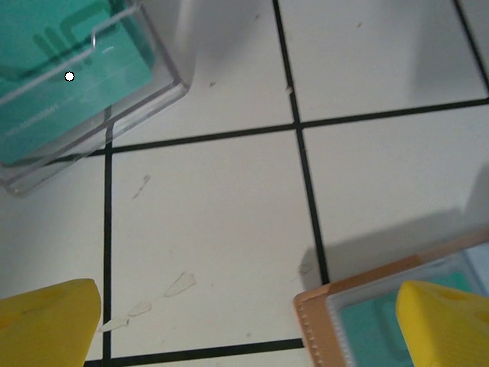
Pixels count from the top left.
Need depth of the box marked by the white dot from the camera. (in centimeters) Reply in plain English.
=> It's 14cm away.
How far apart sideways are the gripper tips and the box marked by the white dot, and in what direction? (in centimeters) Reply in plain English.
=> For the box marked by the white dot: 8cm left.
